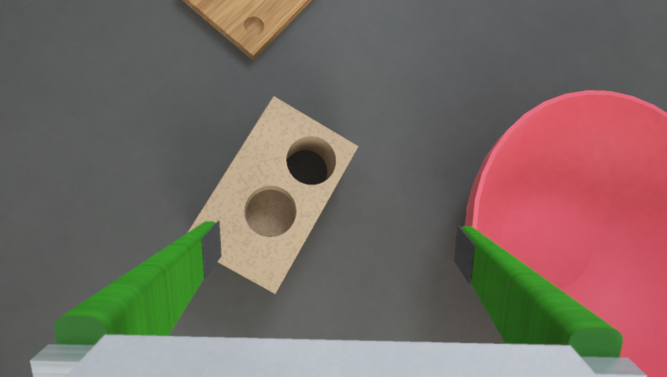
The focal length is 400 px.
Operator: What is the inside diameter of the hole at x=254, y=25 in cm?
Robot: About 1.5 centimeters.
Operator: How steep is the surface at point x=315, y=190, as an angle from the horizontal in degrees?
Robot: About 0°.
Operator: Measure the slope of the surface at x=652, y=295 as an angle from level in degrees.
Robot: About 52°.
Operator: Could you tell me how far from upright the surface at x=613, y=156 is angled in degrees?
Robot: About 42°.
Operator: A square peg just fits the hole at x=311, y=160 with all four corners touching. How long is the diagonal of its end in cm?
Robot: About 3.3 centimeters.
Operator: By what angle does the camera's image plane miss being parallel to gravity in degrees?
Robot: About 78°.
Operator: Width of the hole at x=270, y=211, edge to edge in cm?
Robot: About 3.3 centimeters.
